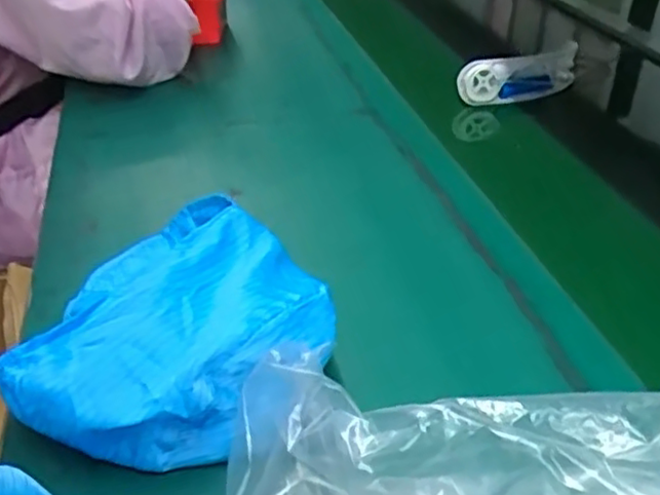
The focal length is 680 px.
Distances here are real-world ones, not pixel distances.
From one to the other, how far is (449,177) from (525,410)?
1.679 ft

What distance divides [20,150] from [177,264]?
2.238ft

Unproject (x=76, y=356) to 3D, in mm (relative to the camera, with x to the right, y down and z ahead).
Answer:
(-142, 61, 382)

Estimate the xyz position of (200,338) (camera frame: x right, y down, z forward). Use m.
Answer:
(-0.072, 0.051, 0.383)

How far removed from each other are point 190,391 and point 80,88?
62.8 centimetres

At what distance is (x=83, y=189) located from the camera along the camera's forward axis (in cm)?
64.4

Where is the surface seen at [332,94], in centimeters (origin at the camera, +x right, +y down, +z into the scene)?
(0.2, -16.9, 75.9)

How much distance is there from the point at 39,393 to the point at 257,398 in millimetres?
116

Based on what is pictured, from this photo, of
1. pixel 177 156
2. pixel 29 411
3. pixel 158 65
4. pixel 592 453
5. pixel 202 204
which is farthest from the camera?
pixel 158 65

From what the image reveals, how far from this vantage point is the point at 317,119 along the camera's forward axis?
29.72 inches

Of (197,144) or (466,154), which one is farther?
(466,154)

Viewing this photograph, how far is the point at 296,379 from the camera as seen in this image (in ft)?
1.108

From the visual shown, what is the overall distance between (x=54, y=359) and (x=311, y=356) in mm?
142

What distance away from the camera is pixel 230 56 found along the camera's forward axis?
96.1 centimetres

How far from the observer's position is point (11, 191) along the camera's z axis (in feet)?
2.973

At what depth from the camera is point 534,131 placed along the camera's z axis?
2.998ft

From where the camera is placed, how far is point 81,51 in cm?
79.1

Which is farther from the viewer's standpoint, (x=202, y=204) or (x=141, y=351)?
(x=202, y=204)

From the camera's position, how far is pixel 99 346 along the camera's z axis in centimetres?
38.2

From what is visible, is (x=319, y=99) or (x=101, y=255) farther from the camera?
(x=319, y=99)

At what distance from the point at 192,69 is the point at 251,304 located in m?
0.603

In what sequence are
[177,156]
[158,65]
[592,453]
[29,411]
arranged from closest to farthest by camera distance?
[592,453]
[29,411]
[177,156]
[158,65]

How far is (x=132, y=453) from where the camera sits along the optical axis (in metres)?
0.377
